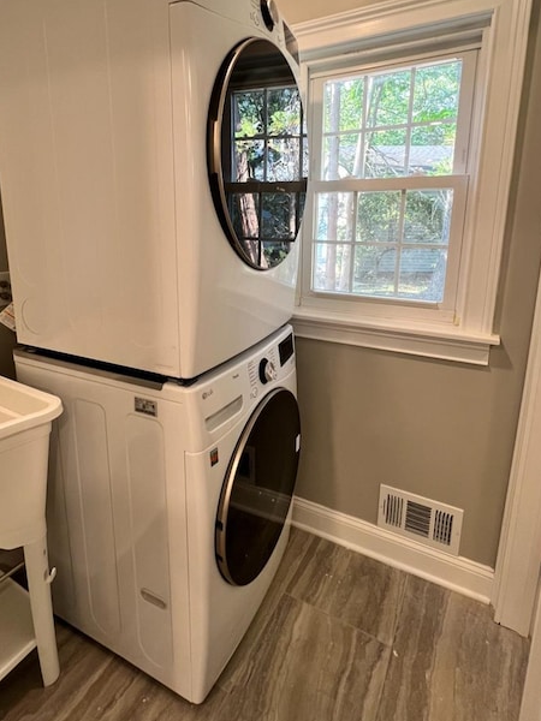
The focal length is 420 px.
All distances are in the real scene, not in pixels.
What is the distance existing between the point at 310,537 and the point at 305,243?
1.28 m

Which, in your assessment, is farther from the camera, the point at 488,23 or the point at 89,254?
the point at 488,23

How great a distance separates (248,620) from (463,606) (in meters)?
0.79

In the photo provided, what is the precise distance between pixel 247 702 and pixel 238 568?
0.42 metres

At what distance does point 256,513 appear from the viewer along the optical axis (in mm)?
1346

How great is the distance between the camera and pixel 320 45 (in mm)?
1354

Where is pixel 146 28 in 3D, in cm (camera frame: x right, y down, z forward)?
(-25, -68, 74)

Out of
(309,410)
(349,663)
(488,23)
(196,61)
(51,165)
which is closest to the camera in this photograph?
(196,61)

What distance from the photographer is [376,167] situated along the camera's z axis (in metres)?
1.50

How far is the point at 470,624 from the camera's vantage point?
5.34 feet

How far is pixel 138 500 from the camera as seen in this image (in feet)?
3.63

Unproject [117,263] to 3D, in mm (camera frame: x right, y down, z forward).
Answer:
(-368, -236, 943)

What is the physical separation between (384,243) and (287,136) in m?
0.62

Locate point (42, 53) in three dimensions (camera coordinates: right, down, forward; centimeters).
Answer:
(-55, -74, 86)

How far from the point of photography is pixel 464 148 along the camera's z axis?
135cm

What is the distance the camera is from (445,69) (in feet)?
4.33

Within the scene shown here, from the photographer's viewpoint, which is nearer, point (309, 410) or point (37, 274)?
point (37, 274)

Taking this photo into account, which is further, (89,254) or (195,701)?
(195,701)

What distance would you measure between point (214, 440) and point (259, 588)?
729 millimetres

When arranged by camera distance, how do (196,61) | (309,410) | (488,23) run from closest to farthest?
(196,61) → (488,23) → (309,410)

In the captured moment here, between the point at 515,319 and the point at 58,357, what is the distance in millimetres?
1416

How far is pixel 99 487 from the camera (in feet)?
3.85

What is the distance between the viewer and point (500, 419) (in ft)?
4.93
